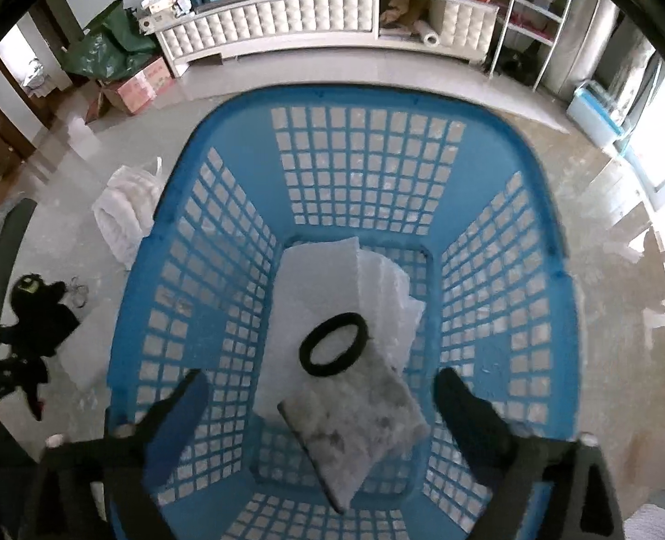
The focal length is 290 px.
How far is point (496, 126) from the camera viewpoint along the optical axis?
12.1cm

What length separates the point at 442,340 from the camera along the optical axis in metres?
0.19

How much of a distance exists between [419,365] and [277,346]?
0.346 ft

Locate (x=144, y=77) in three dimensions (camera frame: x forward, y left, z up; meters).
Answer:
(0.998, 0.976, 1.059)

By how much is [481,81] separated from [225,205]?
153.7 centimetres

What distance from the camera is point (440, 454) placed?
150mm

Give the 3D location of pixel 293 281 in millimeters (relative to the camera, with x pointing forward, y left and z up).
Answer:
(191, 27, -8)

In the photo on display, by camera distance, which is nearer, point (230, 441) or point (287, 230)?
point (230, 441)

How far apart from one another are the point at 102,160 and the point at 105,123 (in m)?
1.46

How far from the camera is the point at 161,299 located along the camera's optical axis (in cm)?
10.4

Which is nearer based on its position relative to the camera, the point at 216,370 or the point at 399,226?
the point at 216,370

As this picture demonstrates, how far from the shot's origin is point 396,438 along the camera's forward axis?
0.15 m

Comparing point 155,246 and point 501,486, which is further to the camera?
point 155,246

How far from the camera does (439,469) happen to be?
145 millimetres

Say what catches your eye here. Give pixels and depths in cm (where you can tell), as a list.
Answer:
- black ring [332,371]
- blue basket [366,99]: 13.2 cm
- plush dragon [37,308]
- white sheet [315,286]: 18.4 cm

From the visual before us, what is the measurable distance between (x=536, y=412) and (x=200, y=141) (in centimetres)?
19.6

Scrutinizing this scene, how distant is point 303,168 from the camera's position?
0.18 meters

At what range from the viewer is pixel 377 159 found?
16.8cm
